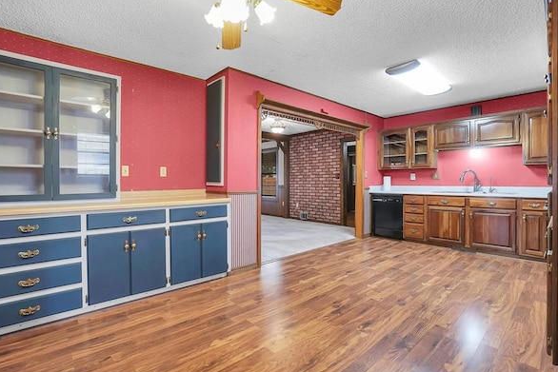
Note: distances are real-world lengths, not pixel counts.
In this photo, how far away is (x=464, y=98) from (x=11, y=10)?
561 centimetres

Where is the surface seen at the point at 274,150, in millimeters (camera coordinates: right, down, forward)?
(-146, -1103, 8672)

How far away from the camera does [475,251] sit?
4.41m

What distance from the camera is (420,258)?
4.04 metres

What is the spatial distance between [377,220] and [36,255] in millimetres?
5111

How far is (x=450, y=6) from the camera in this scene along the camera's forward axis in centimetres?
214

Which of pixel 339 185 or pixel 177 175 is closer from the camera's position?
pixel 177 175

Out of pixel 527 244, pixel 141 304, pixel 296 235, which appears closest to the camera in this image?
pixel 141 304

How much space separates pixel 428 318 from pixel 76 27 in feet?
12.6

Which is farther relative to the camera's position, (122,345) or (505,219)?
(505,219)

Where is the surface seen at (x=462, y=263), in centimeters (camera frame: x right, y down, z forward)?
(248, 104, 386)

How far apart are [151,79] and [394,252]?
13.6 ft

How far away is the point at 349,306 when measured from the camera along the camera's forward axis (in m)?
2.50

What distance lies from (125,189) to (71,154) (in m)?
0.60

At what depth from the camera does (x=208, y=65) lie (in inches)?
124

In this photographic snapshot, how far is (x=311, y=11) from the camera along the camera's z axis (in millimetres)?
2175

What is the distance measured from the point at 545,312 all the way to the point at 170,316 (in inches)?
123

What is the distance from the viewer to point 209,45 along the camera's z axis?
8.83ft

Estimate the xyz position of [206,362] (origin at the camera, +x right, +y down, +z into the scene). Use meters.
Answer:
(-0.45, 1.09, 1.71)

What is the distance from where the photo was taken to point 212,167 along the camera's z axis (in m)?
3.51

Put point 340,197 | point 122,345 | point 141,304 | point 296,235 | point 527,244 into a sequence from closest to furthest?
point 122,345
point 141,304
point 527,244
point 296,235
point 340,197

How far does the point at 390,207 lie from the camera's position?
528cm
